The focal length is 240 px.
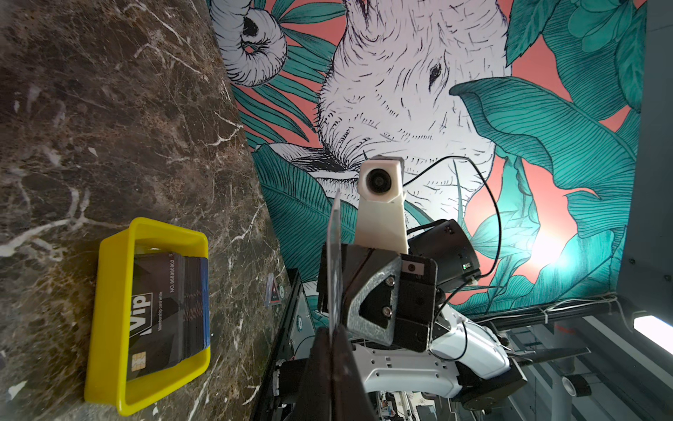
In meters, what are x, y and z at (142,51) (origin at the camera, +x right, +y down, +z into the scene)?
(-0.231, -0.174, 0.291)

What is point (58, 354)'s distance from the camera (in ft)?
0.532

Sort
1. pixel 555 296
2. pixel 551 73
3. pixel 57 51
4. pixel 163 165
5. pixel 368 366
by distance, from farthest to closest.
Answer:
pixel 555 296
pixel 551 73
pixel 368 366
pixel 163 165
pixel 57 51

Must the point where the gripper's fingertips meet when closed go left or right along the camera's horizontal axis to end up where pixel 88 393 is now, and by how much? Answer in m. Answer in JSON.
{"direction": "left", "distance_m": 0.171}

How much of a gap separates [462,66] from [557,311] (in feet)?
2.391

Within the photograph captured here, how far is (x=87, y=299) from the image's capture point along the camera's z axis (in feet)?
0.605

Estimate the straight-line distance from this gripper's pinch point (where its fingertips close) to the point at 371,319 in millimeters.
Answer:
99

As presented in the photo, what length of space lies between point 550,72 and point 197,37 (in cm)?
77.7

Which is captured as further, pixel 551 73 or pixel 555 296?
pixel 555 296

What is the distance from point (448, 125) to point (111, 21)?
645 mm

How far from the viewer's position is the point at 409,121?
607mm

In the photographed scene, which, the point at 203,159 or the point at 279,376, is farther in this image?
the point at 279,376

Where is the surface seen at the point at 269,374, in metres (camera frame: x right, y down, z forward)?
(-0.108, 0.290, 0.427)

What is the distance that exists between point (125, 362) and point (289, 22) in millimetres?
650

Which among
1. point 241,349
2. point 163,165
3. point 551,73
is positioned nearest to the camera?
point 163,165

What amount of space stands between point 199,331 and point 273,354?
0.914 feet

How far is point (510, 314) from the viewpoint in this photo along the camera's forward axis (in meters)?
0.736

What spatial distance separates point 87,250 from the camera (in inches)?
7.51

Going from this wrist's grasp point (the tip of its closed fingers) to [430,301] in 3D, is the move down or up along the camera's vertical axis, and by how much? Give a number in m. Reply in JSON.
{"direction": "down", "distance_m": 0.023}

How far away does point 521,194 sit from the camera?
25.08 inches

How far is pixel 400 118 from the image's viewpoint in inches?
23.87

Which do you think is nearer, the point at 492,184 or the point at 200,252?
the point at 200,252

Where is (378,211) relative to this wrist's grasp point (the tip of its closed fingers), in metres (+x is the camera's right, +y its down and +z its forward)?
(0.045, -0.044, 0.121)

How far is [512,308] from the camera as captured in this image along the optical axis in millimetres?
737

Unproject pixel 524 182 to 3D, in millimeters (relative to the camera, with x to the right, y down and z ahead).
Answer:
(520, -51, 627)

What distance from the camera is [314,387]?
0.064 meters

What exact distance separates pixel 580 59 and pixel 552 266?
512 mm
